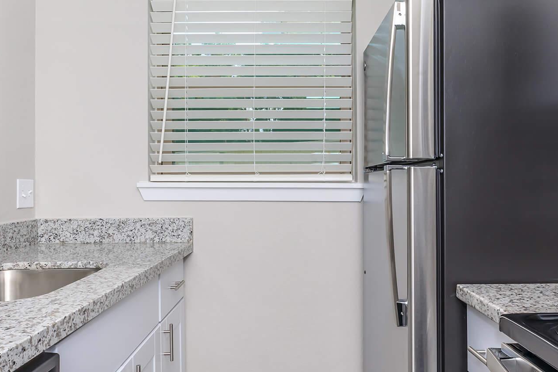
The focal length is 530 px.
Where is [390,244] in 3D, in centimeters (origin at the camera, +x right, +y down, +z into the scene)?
(34, 18, 156)

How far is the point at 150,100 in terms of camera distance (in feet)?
7.96

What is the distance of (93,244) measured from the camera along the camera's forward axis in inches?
93.2

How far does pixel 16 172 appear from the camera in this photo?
2299mm

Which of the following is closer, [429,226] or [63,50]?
[429,226]

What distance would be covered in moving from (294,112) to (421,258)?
1138 mm

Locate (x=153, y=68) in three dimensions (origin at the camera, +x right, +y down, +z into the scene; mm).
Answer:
(-544, -518, 2433)

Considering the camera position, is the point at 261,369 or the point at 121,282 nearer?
the point at 121,282

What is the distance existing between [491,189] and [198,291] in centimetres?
145

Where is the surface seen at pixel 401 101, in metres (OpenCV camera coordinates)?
(0.35, -0.24, 1.48)

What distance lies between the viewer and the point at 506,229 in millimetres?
1353

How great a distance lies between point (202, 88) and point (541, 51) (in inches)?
57.9

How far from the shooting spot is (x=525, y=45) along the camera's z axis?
137 cm

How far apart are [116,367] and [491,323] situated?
37.7 inches

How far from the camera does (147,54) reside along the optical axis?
2418mm

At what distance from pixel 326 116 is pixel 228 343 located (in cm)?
109

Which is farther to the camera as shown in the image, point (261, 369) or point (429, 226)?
point (261, 369)

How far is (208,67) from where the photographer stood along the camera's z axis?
2.40 meters

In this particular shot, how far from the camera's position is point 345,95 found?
7.65 ft

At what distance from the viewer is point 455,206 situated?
4.46 ft

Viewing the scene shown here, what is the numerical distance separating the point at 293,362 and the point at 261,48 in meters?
1.39
